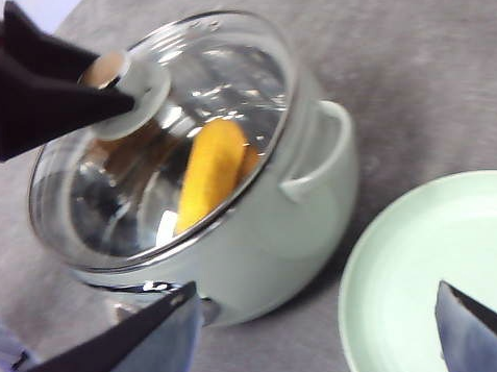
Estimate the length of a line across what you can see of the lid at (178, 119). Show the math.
Actual span ≈ 24.0 cm
Endpoints: (42, 239), (277, 33)
Apparent span = √((277 - 42)² + (239 - 33)²) = 313 px
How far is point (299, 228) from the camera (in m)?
0.339
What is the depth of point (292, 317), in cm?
39.8
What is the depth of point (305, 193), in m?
0.317
